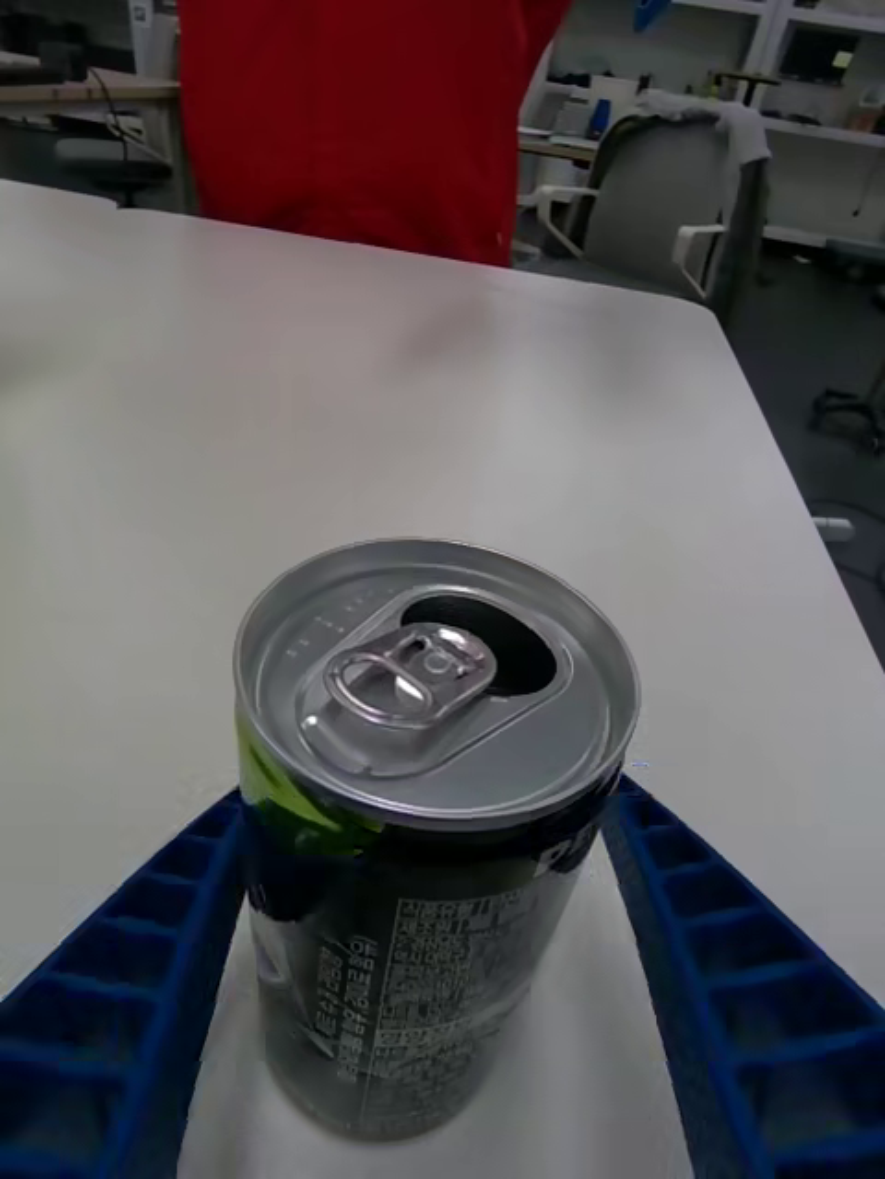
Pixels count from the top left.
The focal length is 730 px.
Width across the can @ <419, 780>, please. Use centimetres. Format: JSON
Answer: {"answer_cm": 4.7}
